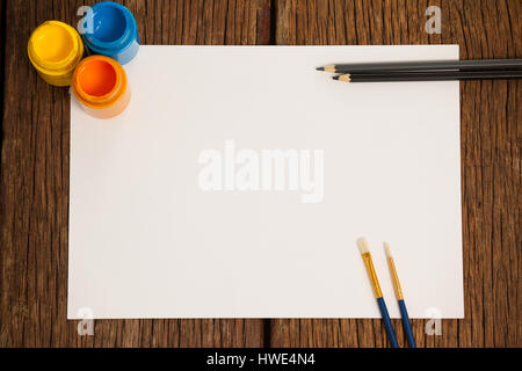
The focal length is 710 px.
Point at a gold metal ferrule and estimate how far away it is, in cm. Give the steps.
Position in the image: (372, 275)
Endpoints: (364, 253), (379, 297)
Size in pixels = √((379 - 364)² + (297 - 253)²) = 46 px
Physical size ≈ 3.5 cm
Distance = focal length · physical size / size in pixels = 710 · 3.5 / 46 = 54.0 cm
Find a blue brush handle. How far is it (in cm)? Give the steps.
Position in the image: (388, 322)
Endpoints: (379, 298), (396, 347)
Size in pixels = √((396 - 379)² + (347 - 298)²) = 52 px
Physical size ≈ 3.9 cm
Distance = focal length · physical size / size in pixels = 710 · 3.9 / 52 = 53.2 cm
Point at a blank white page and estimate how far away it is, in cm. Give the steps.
Position in the image: (266, 226)
Endpoints: (71, 202), (457, 174)
Size in pixels = √((457 - 71)² + (202 - 174)²) = 387 px
Physical size ≈ 29.8 cm
Distance = focal length · physical size / size in pixels = 710 · 29.8 / 387 = 54.7 cm
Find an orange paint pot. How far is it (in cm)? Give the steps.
Position in the image: (101, 87)
Endpoints: (86, 58), (116, 115)
Size in pixels = √((116 - 86)² + (115 - 58)²) = 64 px
Physical size ≈ 4.7 cm
Distance = focal length · physical size / size in pixels = 710 · 4.7 / 64 = 52.1 cm
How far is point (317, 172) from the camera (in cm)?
54.5
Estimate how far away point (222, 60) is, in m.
0.548
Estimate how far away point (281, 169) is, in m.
0.546
